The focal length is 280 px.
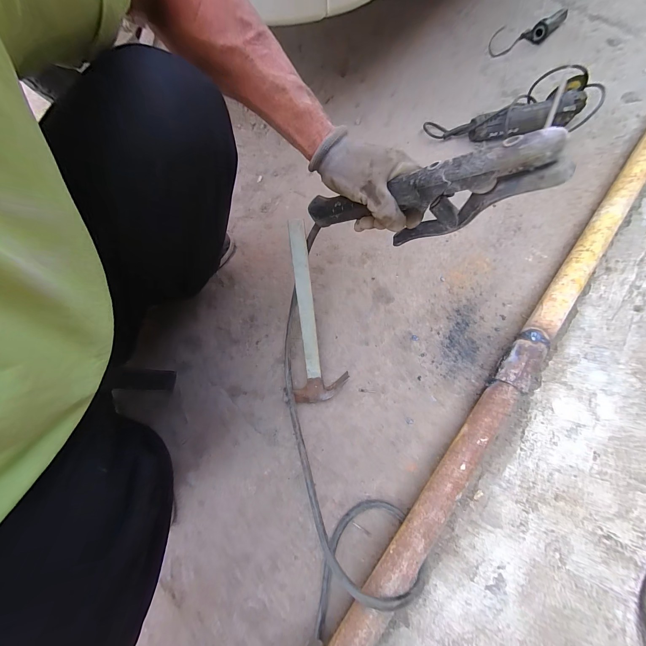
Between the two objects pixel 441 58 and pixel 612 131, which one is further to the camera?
pixel 441 58

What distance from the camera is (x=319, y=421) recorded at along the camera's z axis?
0.523 m

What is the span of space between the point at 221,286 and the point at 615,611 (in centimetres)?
81.9

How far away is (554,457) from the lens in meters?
0.461

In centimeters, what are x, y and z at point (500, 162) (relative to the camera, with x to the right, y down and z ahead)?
(15.1, -13.6, 23.4)

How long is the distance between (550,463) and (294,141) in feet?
2.046

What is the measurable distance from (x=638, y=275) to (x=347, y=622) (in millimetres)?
817

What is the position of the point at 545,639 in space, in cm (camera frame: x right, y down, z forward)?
(30.0, 42.9, 37.3)

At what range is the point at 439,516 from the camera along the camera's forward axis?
0.398 metres

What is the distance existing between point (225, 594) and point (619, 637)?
558mm

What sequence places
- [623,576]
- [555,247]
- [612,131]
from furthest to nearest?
[612,131], [555,247], [623,576]

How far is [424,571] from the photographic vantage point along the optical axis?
1.298 ft

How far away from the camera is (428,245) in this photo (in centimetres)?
62.2

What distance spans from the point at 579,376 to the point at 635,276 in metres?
0.265

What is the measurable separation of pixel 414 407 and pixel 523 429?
0.630 feet

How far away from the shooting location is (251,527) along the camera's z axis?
1.560 ft

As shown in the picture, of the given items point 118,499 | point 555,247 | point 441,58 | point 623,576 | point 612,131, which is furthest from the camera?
point 441,58

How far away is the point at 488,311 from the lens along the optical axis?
0.580m

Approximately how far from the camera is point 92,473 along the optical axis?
9.43 inches

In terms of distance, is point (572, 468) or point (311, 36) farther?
point (311, 36)

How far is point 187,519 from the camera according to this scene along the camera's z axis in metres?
0.484

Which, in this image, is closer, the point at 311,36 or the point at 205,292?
the point at 205,292

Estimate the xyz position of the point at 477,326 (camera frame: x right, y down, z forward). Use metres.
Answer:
(0.322, 0.007, 0.573)
